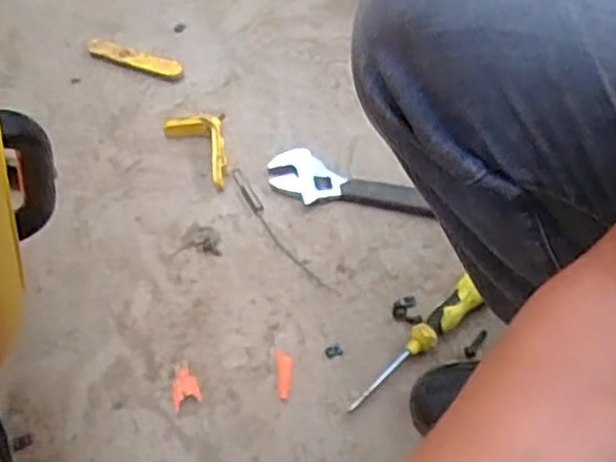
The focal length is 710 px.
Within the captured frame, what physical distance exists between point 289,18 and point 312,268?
0.44 m

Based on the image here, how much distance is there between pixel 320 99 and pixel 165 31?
0.28 meters

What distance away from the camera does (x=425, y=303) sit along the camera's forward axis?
0.74m

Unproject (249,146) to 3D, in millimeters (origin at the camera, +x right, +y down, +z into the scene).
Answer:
(-73, -106, 886)

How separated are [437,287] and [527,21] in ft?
1.39

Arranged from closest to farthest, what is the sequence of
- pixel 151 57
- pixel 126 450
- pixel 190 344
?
pixel 126 450, pixel 190 344, pixel 151 57

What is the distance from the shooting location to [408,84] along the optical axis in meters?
0.40

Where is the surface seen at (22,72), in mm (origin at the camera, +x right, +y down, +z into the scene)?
(-414, -231, 1024)

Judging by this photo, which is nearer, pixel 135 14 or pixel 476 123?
pixel 476 123

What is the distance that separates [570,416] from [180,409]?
1.504ft

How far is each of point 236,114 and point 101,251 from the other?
0.828 ft

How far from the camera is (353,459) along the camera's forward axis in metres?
0.66

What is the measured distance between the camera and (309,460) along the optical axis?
0.66 metres

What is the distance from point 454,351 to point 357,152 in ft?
0.92

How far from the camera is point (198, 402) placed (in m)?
0.69

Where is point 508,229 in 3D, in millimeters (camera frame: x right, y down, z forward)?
(122, -1, 438)

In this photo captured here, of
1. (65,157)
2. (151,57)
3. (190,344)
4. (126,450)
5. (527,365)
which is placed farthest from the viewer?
(151,57)

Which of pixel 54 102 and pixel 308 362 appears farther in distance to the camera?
pixel 54 102

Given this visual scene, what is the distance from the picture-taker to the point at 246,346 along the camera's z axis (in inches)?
28.63

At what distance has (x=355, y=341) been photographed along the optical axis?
2.368ft

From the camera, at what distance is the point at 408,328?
2.367 feet

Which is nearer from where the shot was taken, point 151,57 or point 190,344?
point 190,344

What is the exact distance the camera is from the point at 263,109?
3.047 ft
